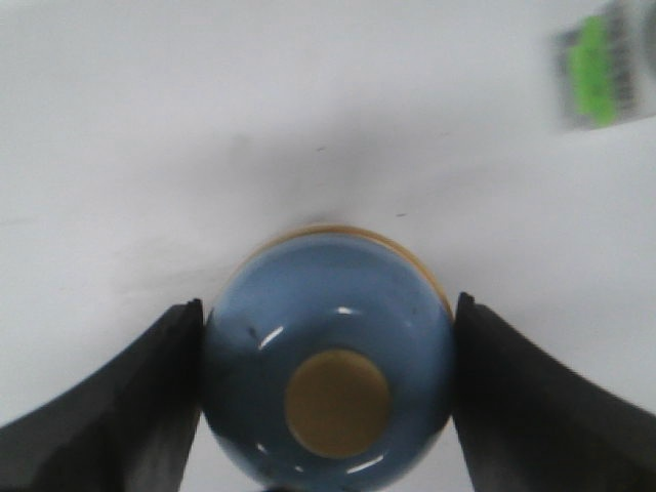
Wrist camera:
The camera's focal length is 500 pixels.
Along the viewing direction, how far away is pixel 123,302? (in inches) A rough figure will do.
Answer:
7
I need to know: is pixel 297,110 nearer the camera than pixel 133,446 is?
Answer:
No
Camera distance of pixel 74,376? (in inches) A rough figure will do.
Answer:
7
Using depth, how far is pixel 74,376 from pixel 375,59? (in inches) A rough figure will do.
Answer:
6
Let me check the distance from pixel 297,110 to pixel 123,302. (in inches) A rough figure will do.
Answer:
4
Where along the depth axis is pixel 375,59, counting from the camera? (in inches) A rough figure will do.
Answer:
7
